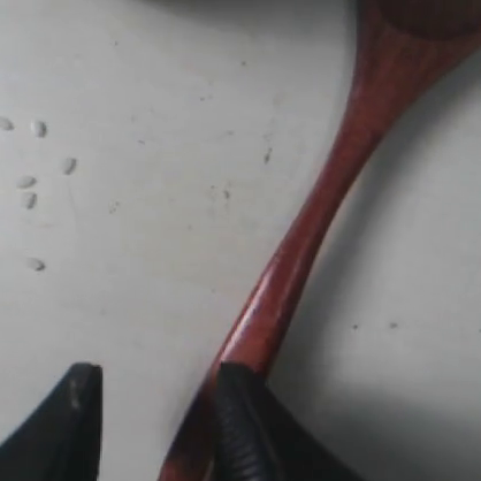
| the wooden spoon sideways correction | 58 millimetres right |
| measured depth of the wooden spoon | 131 millimetres |
